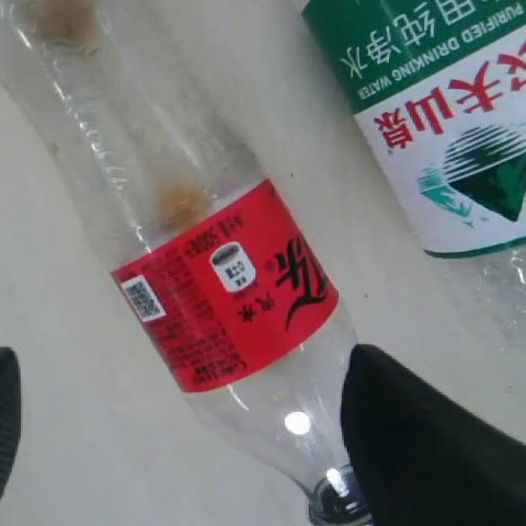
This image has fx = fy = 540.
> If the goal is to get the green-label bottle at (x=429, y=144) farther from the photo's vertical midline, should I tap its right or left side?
left
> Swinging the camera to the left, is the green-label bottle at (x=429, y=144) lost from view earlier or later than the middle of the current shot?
earlier
